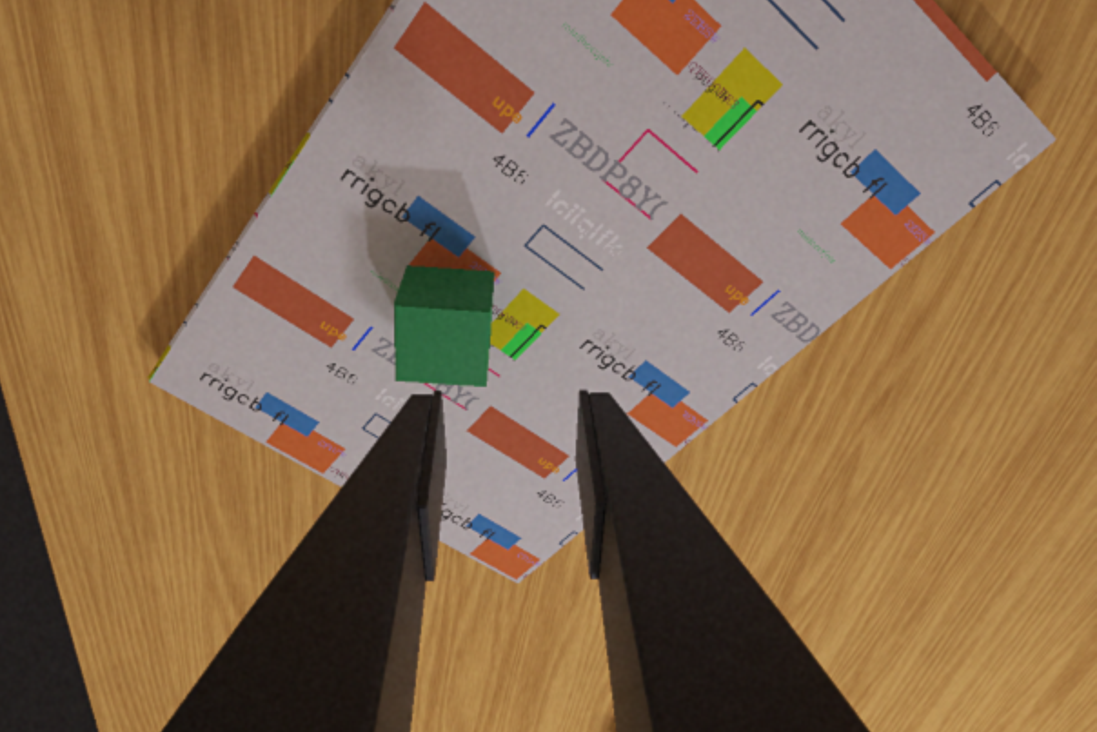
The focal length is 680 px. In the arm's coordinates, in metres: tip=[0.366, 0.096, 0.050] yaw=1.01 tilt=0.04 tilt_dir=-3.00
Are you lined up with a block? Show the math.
Block: at (444, 326)
Where the gripper would land: (515, 271)
Error right in the picture ≈ -0.016 m
Error up in the picture ≈ -0.003 m
Picture right, in the arm's axes = (cos(yaw), sin(yaw)) = (cos(1.01), sin(1.01)) = (0.532, 0.847)
Picture up, in the arm's axes = (-sin(yaw), cos(yaw)) = (-0.847, 0.532)
Move = error right * picture right + error up * picture up = -0.016 * (0.532, 0.847) + (-0.003) * (-0.847, 0.532) = (-0.006, -0.015) m
New position = tip + move = (0.366, 0.096) + (-0.006, -0.015) = (0.360, 0.081) m
Length of the move = sqrt((-0.006)^2 + (-0.015)^2) = 0.016 m
Lined up (within 0.02 m)? 0.016 < 0.02, so yes
